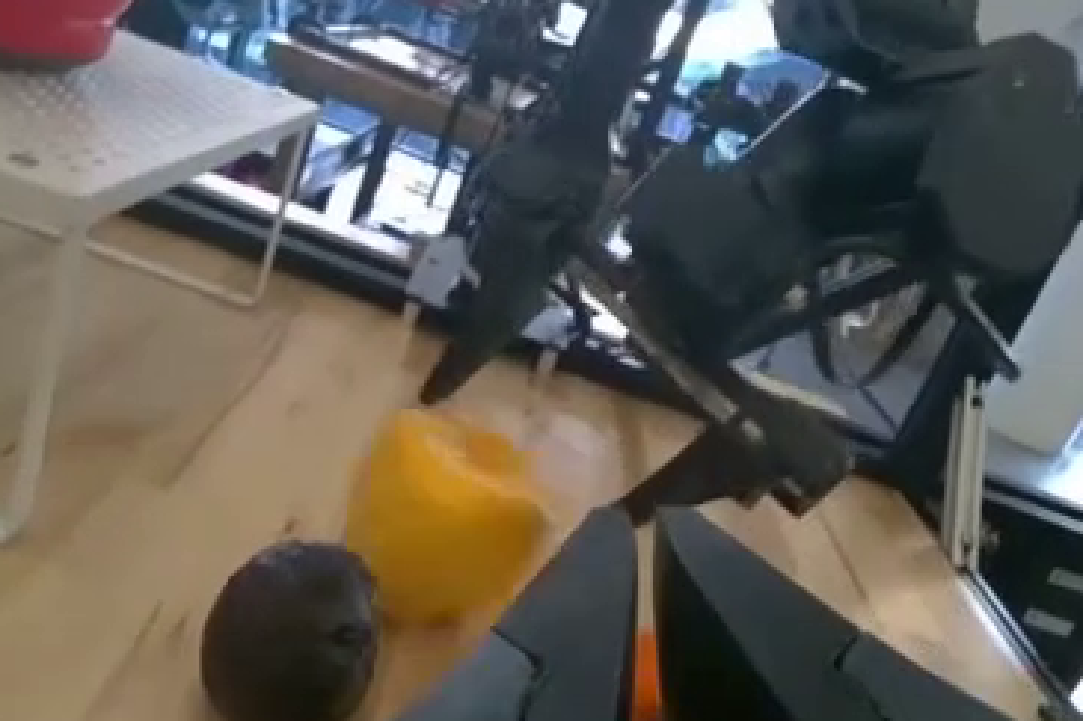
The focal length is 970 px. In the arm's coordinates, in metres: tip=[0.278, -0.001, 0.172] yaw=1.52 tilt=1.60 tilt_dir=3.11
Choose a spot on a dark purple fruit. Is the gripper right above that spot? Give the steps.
Dark purple fruit: at (286, 654)
Where the gripper would land: below the image
Offset right in the image ≈ -0.050 m
Offset up in the image ≈ 0.150 m
Image right, in the arm's axes = (cos(yaw), sin(yaw)) = (cos(1.52), sin(1.52)) = (0.051, 0.999)
Image up, in the arm's axes = (-sin(yaw), cos(yaw)) = (-0.999, 0.051)
Move = offset right × image right + offset up × image up = -0.050 × (0.051, 0.999) + 0.150 × (-0.999, 0.051) = (-0.152, -0.042) m
Target = tip + move = (0.278, -0.001) + (-0.152, -0.042) = (0.126, -0.043) m
Length of the move = √((-0.152)² + (-0.042)²) = 0.158 m
Lined up (within 0.02 m)? 0.158 ≥ 0.02, so no
